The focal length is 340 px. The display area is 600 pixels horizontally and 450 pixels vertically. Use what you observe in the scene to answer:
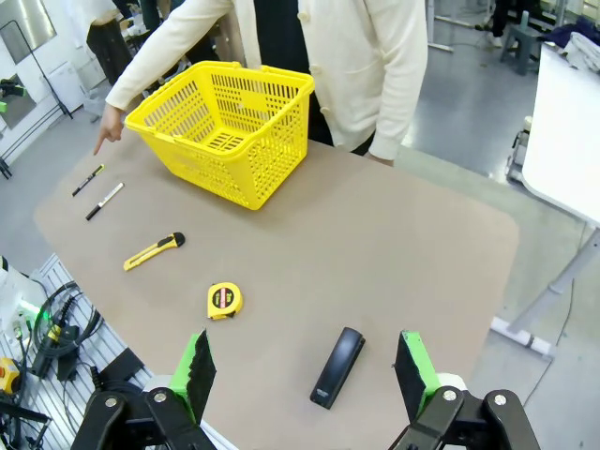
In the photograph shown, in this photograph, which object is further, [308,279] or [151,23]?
[151,23]

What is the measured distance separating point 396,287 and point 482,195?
151.6 cm

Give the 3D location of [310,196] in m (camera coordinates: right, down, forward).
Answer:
(0.020, -0.073, 0.674)

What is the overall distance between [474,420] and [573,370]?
5.401 ft

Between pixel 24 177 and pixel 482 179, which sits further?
pixel 24 177

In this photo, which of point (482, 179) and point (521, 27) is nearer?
point (482, 179)

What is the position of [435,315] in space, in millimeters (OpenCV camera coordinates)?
(212, 130, 496)

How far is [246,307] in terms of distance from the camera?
21.85 inches

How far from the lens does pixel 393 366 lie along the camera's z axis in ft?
1.505

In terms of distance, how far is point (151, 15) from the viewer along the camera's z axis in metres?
1.611

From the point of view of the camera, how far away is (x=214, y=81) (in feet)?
2.445

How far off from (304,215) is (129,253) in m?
0.383

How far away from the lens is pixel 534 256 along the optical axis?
1.463 metres

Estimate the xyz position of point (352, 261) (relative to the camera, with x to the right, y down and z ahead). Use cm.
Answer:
(8.8, 4.8, 57.7)

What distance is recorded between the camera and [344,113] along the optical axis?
0.742m

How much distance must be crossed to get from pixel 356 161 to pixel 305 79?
21.0cm

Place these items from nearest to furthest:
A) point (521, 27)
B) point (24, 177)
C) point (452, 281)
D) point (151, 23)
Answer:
point (452, 281), point (151, 23), point (521, 27), point (24, 177)

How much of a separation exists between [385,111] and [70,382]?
977mm

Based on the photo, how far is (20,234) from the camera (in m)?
2.168

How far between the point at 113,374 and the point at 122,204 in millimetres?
409

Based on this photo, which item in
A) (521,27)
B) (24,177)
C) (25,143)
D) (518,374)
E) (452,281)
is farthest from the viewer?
(25,143)

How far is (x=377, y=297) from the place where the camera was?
53.0 cm

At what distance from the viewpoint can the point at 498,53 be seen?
8.854ft
